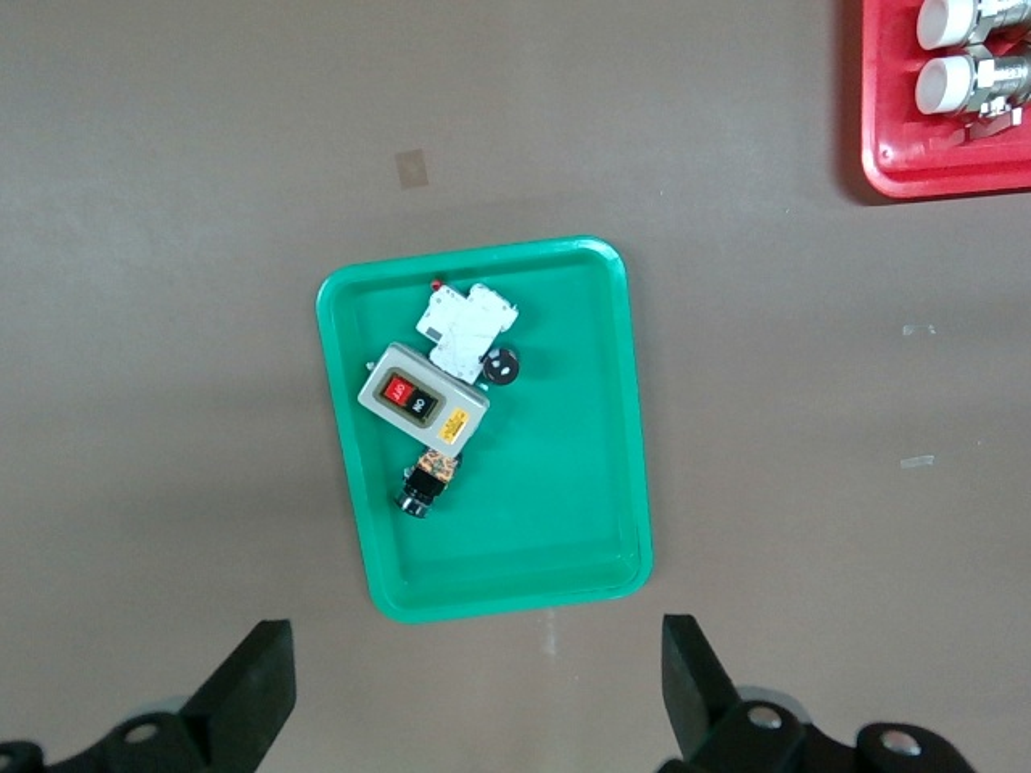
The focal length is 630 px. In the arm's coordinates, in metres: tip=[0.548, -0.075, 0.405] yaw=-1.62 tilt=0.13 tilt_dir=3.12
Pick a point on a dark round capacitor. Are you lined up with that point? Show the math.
Dark round capacitor: at (500, 363)
Going straight down, the gripper lands at: (506, 375)
Offset right in the picture ≈ -0.005 m
Offset up in the picture ≈ 0.012 m
Picture right, in the arm's axes = (cos(yaw), sin(yaw)) = (cos(-1.62), sin(-1.62)) = (-0.049, -0.999)
Picture up, in the arm's axes = (-sin(yaw), cos(yaw)) = (0.999, -0.049)
Move = offset right × picture right + offset up × picture up = -0.005 × (-0.049, -0.999) + 0.012 × (0.999, -0.049) = (0.012, 0.004) m
New position = tip + move = (0.548, -0.075) + (0.012, 0.004) = (0.560, -0.071) m
Length of the move = √(0.012² + 0.004²) = 0.013 m
Lined up (within 0.02 m)? 0.013 < 0.02, so yes
